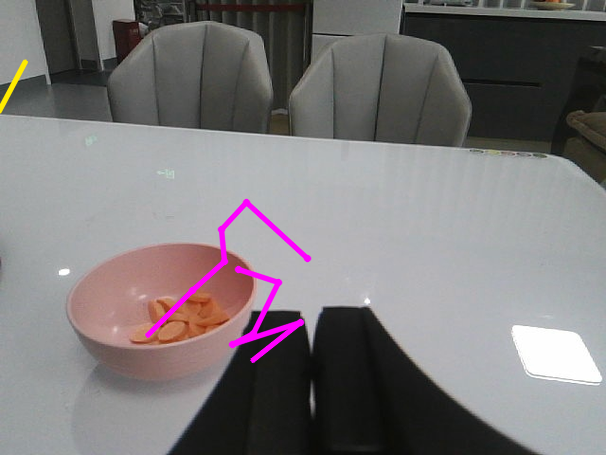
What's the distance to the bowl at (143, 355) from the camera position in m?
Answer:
0.293m
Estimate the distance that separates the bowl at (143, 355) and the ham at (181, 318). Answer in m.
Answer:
0.087m
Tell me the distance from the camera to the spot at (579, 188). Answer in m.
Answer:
0.711m
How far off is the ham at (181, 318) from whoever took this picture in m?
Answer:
0.380m
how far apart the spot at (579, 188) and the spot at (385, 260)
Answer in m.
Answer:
0.399m
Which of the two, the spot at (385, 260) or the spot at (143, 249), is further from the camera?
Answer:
The spot at (385, 260)
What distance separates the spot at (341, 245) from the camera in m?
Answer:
0.530m
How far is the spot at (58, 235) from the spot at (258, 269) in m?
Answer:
0.240m
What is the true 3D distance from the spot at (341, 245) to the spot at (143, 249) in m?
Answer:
0.221m
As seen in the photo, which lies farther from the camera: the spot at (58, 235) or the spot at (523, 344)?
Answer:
The spot at (58, 235)
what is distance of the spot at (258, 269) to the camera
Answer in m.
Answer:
0.479m
